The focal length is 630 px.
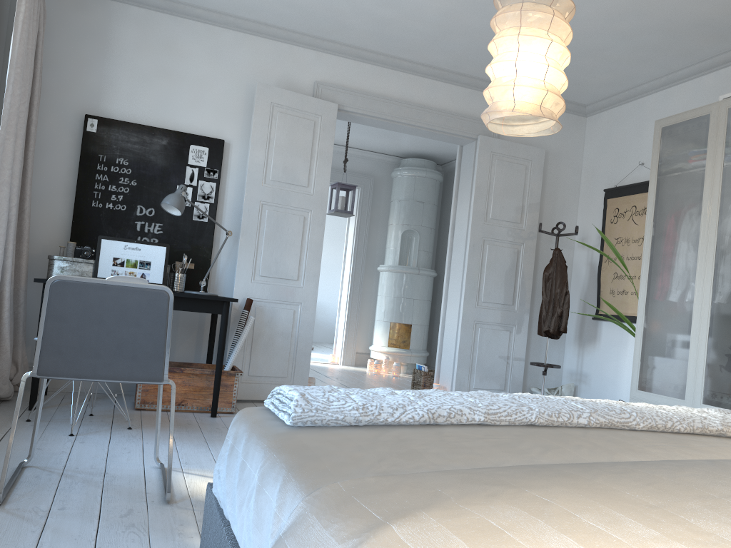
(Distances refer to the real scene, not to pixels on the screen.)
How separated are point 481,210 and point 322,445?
4.46 meters

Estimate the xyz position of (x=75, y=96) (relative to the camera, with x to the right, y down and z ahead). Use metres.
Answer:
(-2.00, -1.31, 4.37)

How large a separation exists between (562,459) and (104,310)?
169 cm

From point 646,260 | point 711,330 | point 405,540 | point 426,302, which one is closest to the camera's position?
point 405,540

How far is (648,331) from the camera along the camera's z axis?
6333 mm

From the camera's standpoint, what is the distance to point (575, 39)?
14.6ft

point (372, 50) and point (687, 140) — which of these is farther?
point (687, 140)

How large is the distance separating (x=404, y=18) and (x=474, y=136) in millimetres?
1346

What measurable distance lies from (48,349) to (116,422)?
1479 mm

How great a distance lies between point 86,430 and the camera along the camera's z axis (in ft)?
10.8

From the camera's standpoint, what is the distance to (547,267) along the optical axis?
5271mm

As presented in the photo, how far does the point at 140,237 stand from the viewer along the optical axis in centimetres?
447

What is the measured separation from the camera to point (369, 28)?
462 centimetres

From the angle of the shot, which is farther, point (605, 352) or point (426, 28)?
point (605, 352)

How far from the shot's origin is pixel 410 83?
5247 mm

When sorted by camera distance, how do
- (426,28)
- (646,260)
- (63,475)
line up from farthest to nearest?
(426,28), (646,260), (63,475)

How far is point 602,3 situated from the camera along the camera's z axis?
3.92 metres

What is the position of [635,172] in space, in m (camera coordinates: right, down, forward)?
(2.22, -0.93, 5.20)

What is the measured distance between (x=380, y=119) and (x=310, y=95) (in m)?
0.60

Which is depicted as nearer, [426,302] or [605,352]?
[605,352]

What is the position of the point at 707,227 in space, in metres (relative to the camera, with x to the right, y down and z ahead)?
(1.94, -0.33, 3.60)

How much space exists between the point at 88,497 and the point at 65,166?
9.20 ft

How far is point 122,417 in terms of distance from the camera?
12.2 ft
